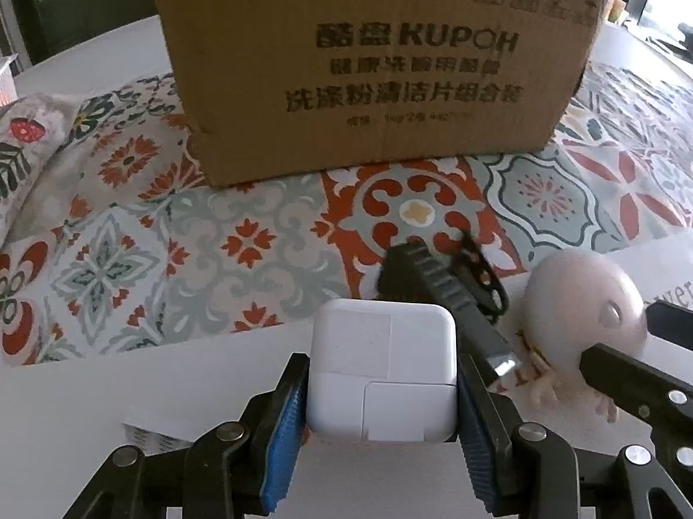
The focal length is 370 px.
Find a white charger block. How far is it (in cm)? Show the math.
Pixel: (382, 378)
Edge pixels: (309, 368), (456, 376)
Size in pixels = sqrt((456 - 309)**2 + (376 - 368)**2) = 147 px
Physical size ~ 4.2 cm
Depth = focal length * physical size / size in pixels = 370 * 4.2 / 147 = 10.6 cm
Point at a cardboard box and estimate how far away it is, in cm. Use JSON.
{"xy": [329, 35], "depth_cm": 13.5}
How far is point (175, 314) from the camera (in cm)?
15.6
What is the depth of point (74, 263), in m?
0.164
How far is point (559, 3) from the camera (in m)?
0.134
